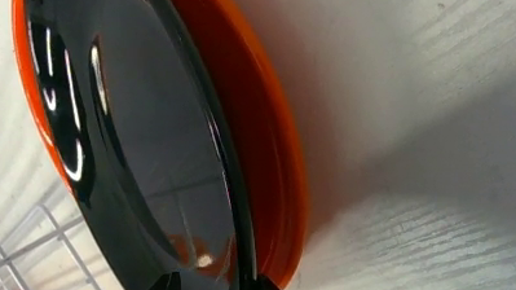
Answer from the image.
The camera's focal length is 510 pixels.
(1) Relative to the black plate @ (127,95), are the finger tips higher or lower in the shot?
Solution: In the shot, the finger tips appear lower than the black plate @ (127,95).
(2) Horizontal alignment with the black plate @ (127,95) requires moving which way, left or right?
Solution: Going by the photo, left.
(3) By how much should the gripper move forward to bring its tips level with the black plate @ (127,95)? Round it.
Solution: About 6 centimeters along the axis.
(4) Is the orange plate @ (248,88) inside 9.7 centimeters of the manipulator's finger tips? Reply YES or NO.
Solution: YES
